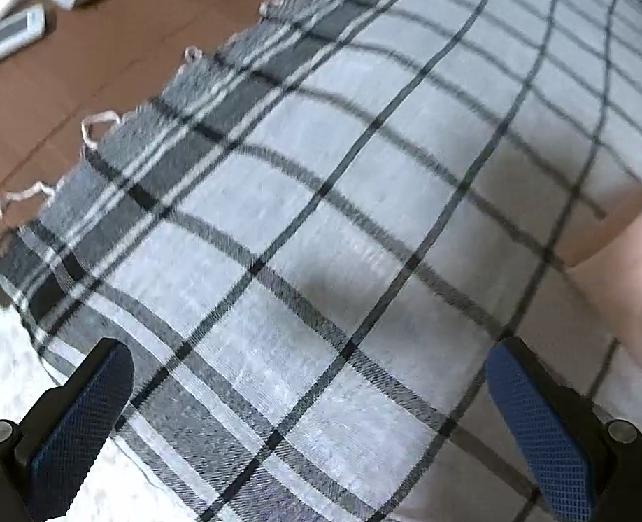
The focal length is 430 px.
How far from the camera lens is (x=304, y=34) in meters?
0.27

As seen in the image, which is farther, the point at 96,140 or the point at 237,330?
the point at 96,140

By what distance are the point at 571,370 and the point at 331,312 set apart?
126mm

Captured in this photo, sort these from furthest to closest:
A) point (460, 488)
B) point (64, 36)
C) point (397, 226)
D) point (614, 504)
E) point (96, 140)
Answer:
point (64, 36) → point (96, 140) → point (397, 226) → point (460, 488) → point (614, 504)

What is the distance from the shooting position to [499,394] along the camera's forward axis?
0.10 metres

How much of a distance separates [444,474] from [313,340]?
8.7cm

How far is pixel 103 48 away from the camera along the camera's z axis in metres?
0.28

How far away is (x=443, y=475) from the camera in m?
0.17

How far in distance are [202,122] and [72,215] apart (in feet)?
0.31

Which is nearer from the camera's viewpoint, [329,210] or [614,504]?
[614,504]

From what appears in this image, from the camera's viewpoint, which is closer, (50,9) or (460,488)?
(460,488)

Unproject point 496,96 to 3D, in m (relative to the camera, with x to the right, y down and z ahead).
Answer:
(0.114, -0.103, 0.246)

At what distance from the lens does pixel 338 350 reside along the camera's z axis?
0.19 metres

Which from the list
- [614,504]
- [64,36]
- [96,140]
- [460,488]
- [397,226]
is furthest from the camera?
[64,36]

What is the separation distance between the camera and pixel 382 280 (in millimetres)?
205

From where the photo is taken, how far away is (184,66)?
26.0 centimetres

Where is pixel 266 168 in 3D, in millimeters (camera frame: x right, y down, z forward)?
(-30, -49, 227)

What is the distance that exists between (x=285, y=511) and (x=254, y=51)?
268 mm

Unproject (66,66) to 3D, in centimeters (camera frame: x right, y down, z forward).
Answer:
(-20.2, -15.0, 27.2)

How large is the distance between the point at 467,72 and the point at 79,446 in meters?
0.28

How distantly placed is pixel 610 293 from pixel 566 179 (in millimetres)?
89

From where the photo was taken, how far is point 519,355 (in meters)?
0.10

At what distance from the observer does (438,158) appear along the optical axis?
23.0 cm
